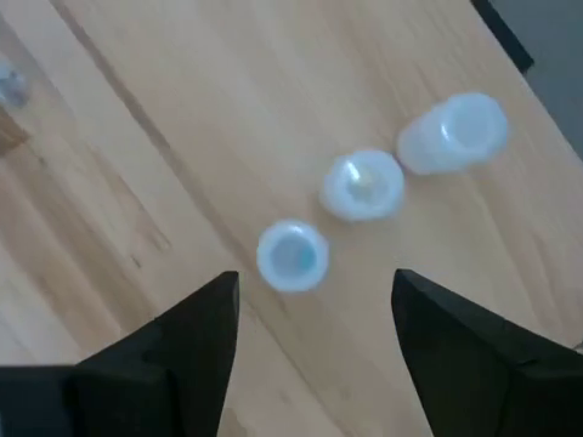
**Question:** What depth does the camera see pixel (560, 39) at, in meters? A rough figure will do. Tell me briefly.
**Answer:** The camera sees pixel (560, 39) at a depth of 1.11 meters.

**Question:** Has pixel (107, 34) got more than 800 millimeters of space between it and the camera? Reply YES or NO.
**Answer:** NO

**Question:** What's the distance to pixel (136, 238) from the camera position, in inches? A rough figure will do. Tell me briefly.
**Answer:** The camera is separated from pixel (136, 238) by 15 inches.

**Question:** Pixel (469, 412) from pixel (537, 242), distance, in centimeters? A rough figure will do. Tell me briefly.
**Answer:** Straight-line distance, pixel (469, 412) to pixel (537, 242): 36 centimeters.

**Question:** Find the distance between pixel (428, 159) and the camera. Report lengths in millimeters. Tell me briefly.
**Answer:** Relative to the camera, pixel (428, 159) sits at a depth of 230 millimeters.

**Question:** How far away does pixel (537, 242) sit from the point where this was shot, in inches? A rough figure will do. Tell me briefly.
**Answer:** The distance from the camera to pixel (537, 242) is 15 inches.

